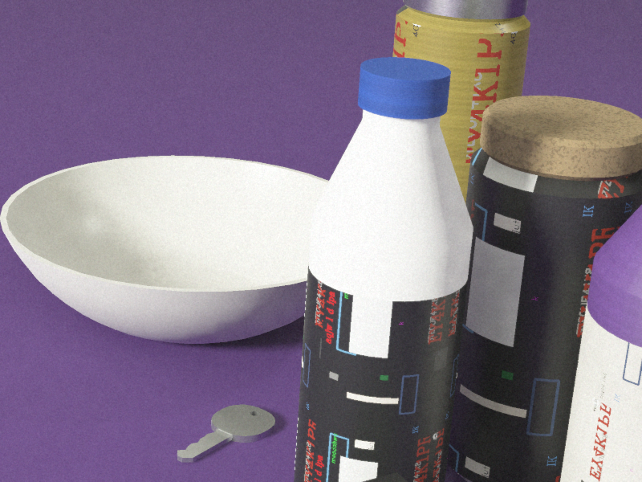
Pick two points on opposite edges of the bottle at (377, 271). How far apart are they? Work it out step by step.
Real size: about 5.4 cm
Opposite edges: (308, 266), (467, 278)
Size in pixels = sqrt((467 - 308)^2 + (278 - 266)^2) = 159 px
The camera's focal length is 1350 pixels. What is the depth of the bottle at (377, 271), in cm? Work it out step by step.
Distance from the camera = focal length * real size / size in pixels = 1350 * 5.4 / 159 = 45.8 cm
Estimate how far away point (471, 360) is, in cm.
52.3
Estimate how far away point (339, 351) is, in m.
0.460
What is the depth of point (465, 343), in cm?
52.5
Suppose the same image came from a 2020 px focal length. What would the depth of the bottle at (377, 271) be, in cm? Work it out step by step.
Distance from the camera = focal length * real size / size in pixels = 2020 * 5.4 / 159 = 68.6 cm
